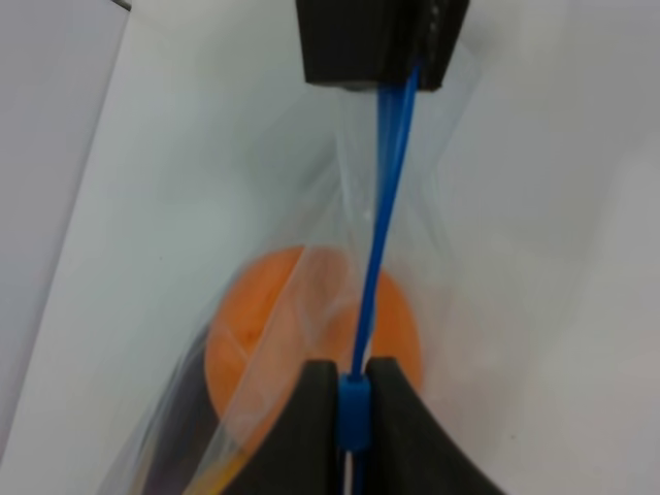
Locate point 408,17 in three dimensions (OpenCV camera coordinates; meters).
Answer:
(0.012, -0.034, 0.096)

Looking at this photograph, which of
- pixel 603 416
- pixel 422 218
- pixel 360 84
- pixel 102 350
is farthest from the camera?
pixel 102 350

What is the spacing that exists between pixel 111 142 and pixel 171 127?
3.01 inches

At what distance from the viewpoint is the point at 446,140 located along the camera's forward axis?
0.894 feet

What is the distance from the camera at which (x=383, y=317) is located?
0.746 ft

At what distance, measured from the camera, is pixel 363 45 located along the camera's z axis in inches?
3.90

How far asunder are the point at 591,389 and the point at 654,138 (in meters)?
0.088

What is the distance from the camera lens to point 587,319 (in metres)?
0.218

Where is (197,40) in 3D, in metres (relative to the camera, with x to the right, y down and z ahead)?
(-0.088, -0.137, 0.425)

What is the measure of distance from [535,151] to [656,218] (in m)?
0.052

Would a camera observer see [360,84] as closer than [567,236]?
Yes

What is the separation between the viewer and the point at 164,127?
0.428 m

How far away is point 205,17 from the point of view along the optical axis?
1.393 feet

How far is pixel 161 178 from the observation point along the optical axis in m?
0.416

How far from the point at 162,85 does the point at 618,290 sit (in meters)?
0.339

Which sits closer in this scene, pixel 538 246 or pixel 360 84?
pixel 360 84

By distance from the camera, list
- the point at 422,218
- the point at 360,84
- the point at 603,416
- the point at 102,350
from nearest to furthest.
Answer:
the point at 360,84 < the point at 603,416 < the point at 422,218 < the point at 102,350

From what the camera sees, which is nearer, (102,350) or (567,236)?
(567,236)

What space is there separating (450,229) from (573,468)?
10.1cm

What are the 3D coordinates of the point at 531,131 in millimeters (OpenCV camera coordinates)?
(80, -44, 247)

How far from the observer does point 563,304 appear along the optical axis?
224mm

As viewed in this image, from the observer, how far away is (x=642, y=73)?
0.224 meters

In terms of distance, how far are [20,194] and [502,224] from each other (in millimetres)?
323
